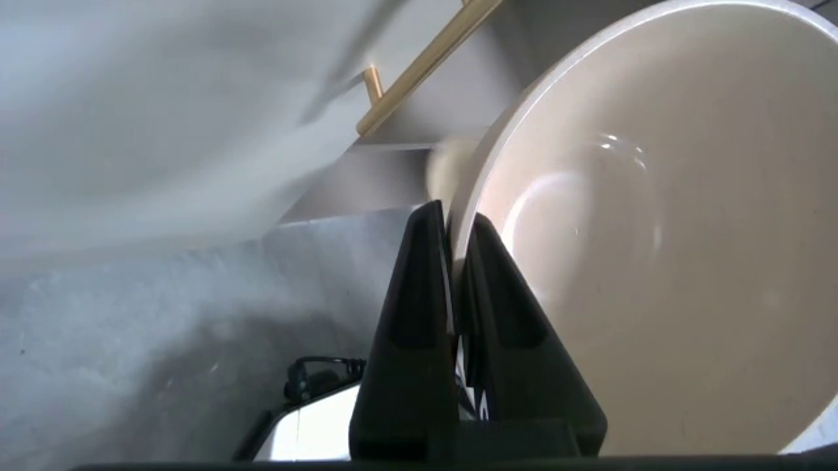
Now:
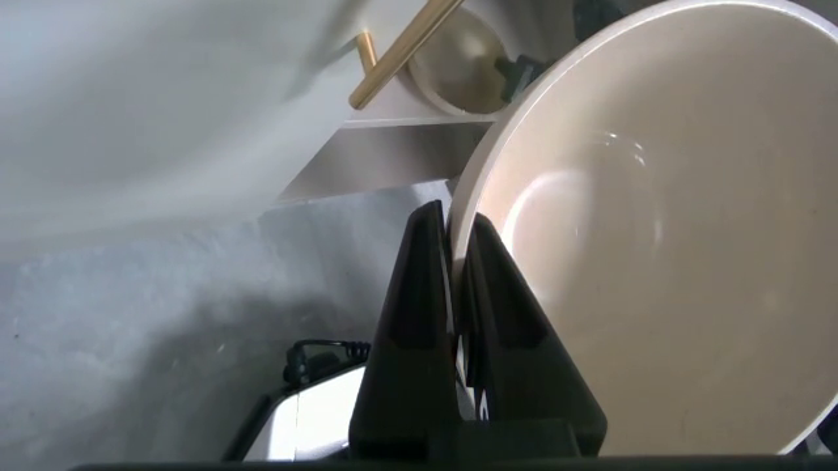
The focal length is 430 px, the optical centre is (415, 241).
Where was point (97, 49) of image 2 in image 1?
[137, 83]
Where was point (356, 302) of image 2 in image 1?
[356, 321]
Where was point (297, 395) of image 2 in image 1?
[298, 411]
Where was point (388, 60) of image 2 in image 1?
[392, 92]
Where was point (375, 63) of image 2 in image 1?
[382, 93]
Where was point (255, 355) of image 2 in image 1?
[256, 372]
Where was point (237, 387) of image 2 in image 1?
[237, 405]
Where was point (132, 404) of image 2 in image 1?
[133, 421]
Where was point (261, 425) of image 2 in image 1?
[262, 440]
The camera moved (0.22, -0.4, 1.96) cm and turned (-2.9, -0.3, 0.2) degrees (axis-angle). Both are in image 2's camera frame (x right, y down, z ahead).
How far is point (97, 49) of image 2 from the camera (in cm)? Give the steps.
Same point in image 1: (137, 83)
Lens distortion: small
Corrected for the turn = (137, 83) rotated by (2.9, 0.3, -0.2) degrees = (134, 59)
Shift in x = 134 − 97 = 37 px
Pixels from centre = 134 − 415 = -281 px
Depth = (focal length × move right − pixels from centre × move ahead) / shift = (430 × 0.22 − (-281) × 1.96) / 37 = (94.6 − (-550.76)) / 37 = 645.36 / 37 = 17.4 cm
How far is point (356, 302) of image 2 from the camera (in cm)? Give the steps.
Same point in image 1: (356, 321)
Lens distortion: small
Corrected for the turn = (356, 321) rotated by (2.9, 0.3, -0.2) degrees = (359, 299)
Shift in x = 359 − 356 = 3 px, too small to triangulate
Depth ≈ 84.0 cm
